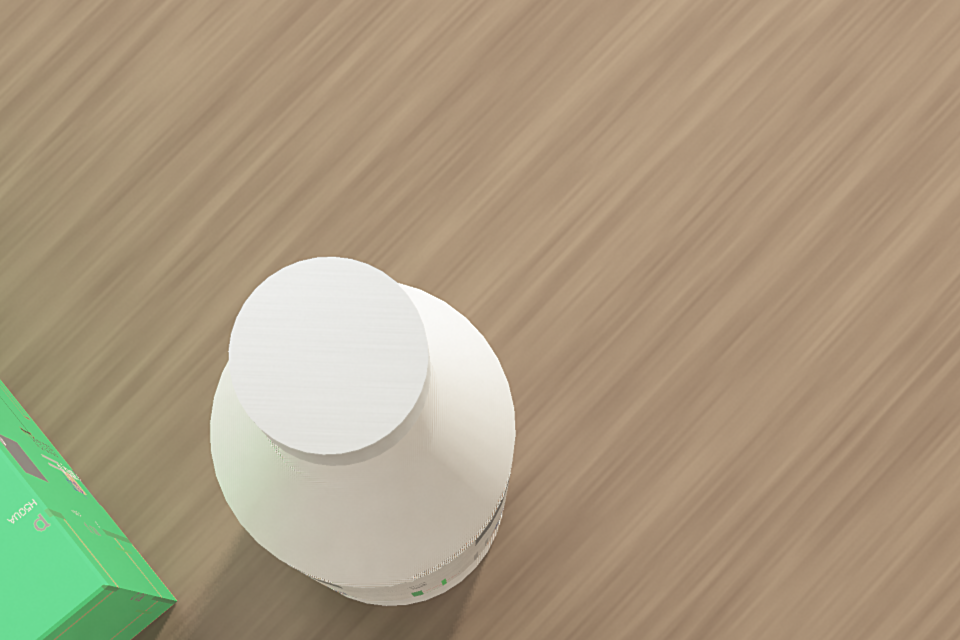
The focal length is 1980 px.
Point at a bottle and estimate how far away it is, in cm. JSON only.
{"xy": [363, 432], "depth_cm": 29.4}
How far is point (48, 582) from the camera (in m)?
0.420
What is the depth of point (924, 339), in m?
0.531
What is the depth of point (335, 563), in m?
0.375
